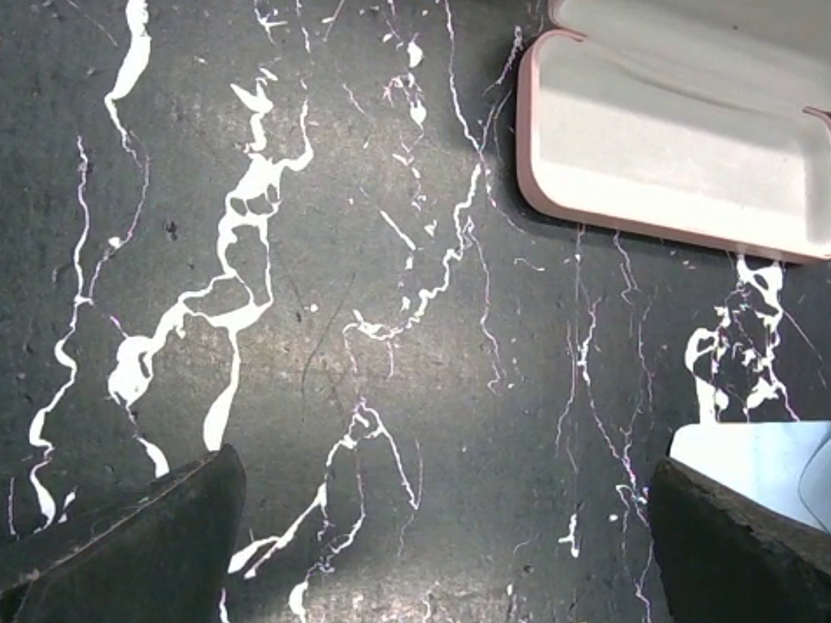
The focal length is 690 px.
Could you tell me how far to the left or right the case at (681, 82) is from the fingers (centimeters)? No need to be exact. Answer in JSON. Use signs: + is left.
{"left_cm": -10}
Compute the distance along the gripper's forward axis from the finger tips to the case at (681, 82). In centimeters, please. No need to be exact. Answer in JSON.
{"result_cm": 19}
